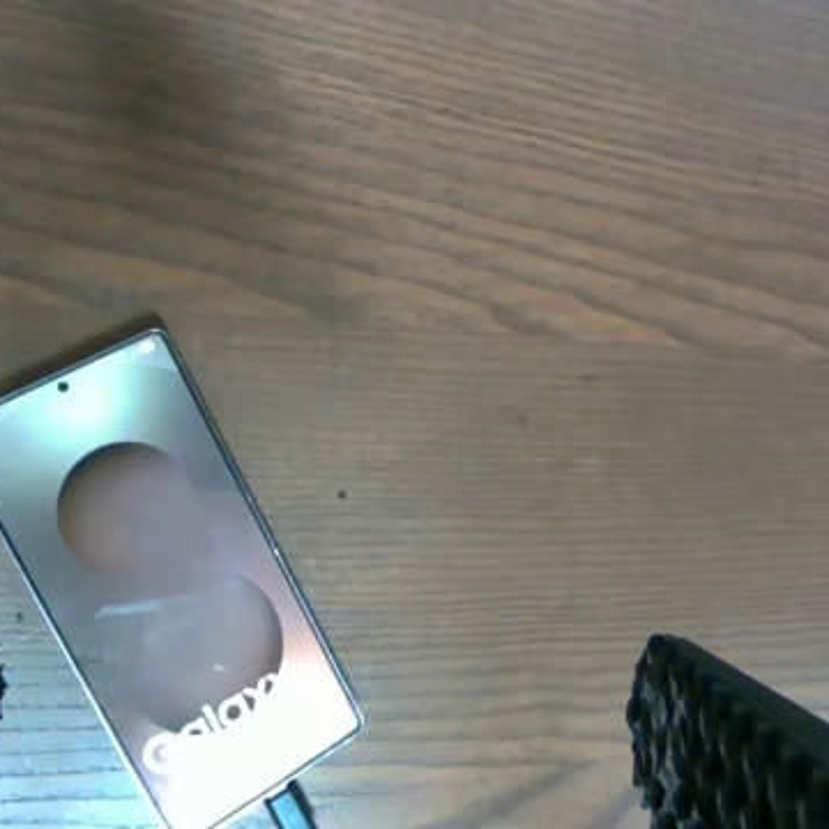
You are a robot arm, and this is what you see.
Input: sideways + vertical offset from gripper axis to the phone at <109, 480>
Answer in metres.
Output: Move the gripper 0.074m left and 0.063m down.
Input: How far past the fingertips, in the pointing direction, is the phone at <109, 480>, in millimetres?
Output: 154mm in the pointing direction.
